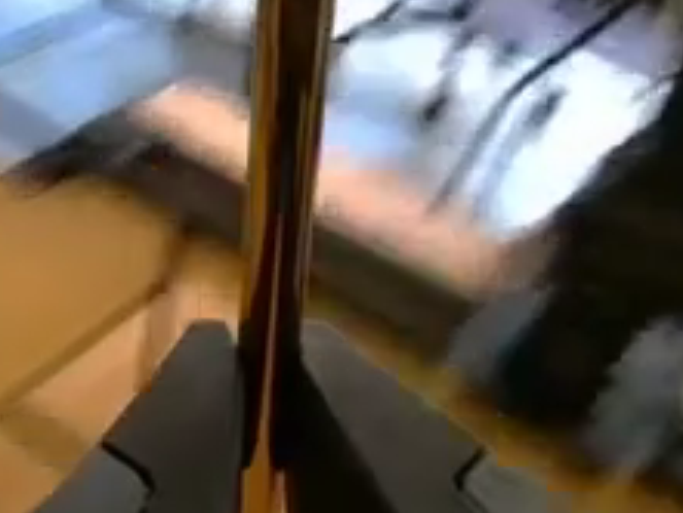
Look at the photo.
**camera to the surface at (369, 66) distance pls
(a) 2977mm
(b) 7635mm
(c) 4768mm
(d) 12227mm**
(a)

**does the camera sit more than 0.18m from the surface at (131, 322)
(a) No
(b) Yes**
(b)

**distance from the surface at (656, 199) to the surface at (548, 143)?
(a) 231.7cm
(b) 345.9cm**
(a)

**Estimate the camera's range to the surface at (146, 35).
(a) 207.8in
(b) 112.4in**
(b)

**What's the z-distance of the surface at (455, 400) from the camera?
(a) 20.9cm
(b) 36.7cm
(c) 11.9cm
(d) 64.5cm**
(d)

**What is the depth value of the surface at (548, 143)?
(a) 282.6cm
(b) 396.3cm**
(a)

